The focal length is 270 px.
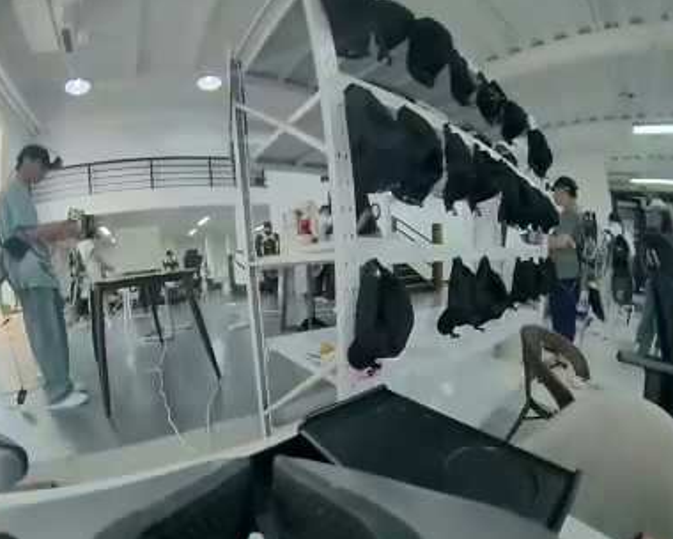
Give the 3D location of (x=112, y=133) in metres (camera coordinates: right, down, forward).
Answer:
(-4.037, -2.920, 3.920)

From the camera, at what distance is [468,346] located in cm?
100.0

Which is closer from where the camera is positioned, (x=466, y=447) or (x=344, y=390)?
(x=466, y=447)

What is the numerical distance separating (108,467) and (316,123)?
1.502m

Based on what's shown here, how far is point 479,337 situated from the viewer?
3.425 ft

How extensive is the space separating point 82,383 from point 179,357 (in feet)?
2.643

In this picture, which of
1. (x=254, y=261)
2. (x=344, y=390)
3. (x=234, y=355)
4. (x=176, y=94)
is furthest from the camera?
(x=176, y=94)

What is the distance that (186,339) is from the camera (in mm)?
2282

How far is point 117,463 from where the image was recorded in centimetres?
66.0

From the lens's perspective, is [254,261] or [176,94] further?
[176,94]

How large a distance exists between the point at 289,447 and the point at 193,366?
184.8 cm

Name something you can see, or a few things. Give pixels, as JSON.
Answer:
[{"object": "person", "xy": [34, 281]}]

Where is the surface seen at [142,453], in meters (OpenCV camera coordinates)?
(-0.794, 0.763, 0.753)

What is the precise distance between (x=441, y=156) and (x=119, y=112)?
6003mm

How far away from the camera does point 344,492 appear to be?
0.065 meters

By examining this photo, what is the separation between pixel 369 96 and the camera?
60.4cm

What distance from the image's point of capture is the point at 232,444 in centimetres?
91.6

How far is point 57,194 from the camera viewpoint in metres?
3.485
